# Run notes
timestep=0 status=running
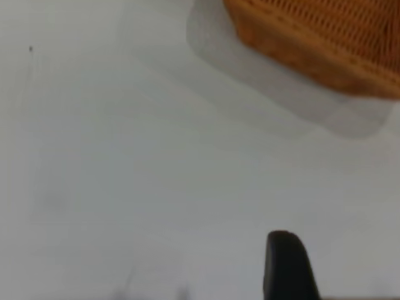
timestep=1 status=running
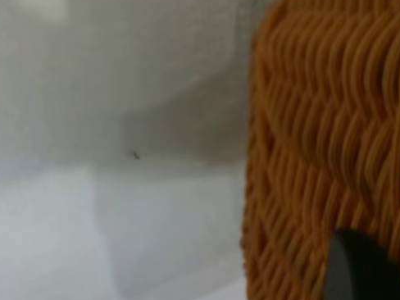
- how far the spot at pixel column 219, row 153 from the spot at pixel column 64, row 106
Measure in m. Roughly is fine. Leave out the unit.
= 0.09
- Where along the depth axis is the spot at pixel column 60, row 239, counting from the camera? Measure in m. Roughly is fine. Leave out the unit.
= 0.22
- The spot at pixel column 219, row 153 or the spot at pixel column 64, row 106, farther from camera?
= spot at pixel column 219, row 153
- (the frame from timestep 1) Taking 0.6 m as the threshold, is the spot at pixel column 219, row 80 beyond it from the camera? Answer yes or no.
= no
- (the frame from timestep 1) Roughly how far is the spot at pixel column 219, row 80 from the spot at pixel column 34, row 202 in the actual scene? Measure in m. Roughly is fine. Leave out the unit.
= 0.10
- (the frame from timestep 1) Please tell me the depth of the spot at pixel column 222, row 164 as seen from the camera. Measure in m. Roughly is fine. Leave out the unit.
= 0.26
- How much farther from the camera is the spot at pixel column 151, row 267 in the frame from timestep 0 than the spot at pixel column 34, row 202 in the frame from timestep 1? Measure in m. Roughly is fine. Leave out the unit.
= 0.19
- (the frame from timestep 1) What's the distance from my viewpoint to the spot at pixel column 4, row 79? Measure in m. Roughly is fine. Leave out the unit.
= 0.19
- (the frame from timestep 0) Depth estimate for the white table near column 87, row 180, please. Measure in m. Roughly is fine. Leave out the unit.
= 0.41
